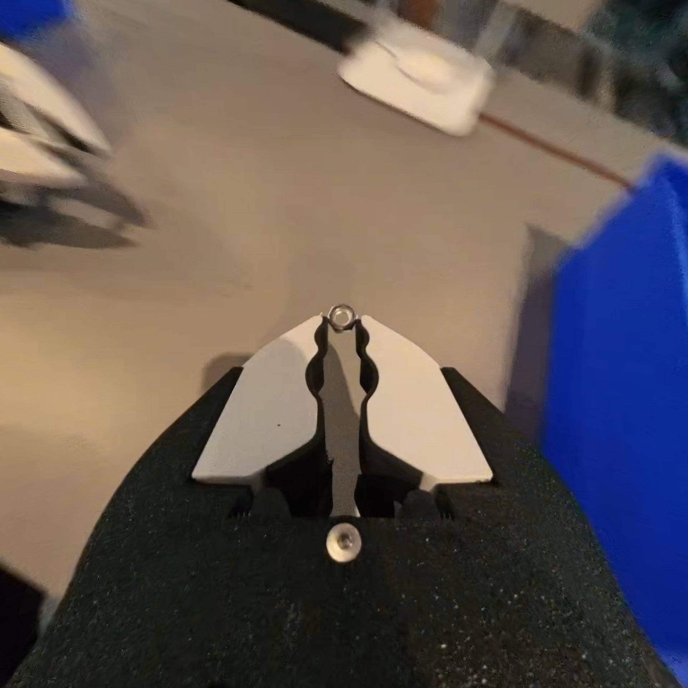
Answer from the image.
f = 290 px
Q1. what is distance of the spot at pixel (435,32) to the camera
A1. 202.1 centimeters.

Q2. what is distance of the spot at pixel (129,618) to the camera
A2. 4.1 centimeters.

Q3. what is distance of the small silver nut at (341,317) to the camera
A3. 14.3 centimeters.

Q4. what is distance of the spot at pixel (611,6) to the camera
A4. 255.2 centimeters.

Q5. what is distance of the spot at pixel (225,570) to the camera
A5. 4.5 centimeters.

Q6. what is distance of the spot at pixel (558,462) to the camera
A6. 19.0 centimeters.

